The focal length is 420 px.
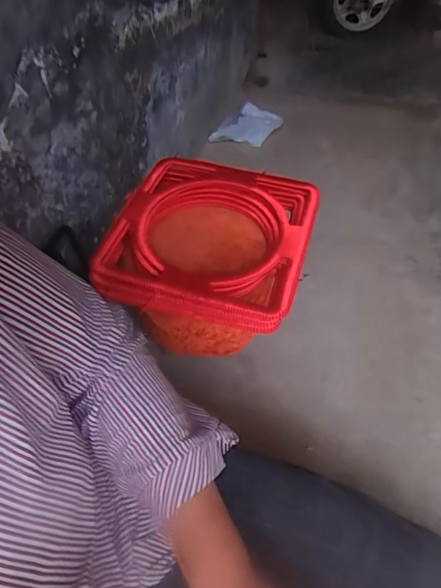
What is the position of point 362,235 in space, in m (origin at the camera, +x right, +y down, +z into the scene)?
(0.396, -0.163, 1.160)

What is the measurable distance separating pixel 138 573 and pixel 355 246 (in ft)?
3.288

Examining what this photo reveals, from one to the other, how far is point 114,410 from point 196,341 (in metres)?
0.448

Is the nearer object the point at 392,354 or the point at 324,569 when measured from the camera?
the point at 324,569

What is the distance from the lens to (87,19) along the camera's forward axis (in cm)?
73.6

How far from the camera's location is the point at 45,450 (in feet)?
1.172

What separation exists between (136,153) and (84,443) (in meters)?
0.805

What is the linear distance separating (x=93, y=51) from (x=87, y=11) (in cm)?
6.3

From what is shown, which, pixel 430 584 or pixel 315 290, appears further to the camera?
pixel 315 290

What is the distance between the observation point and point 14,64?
58.9 cm

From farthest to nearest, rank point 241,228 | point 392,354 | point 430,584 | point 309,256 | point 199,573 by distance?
1. point 309,256
2. point 392,354
3. point 241,228
4. point 430,584
5. point 199,573

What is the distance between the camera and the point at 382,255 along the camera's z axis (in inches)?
44.75

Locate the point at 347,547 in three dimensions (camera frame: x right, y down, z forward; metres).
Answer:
(0.111, 0.221, 0.364)

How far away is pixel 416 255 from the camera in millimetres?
1105

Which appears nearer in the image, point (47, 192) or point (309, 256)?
point (47, 192)

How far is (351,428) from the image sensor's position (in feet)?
2.765

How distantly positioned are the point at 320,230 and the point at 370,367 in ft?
1.460

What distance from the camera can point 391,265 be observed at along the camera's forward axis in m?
1.116

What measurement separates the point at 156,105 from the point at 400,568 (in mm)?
1068

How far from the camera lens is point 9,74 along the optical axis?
58.6 cm

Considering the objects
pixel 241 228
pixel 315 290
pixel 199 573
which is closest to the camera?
pixel 199 573

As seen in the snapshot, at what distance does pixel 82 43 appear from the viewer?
29.34 inches

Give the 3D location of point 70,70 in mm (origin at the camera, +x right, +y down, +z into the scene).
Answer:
(-256, -382, 715)
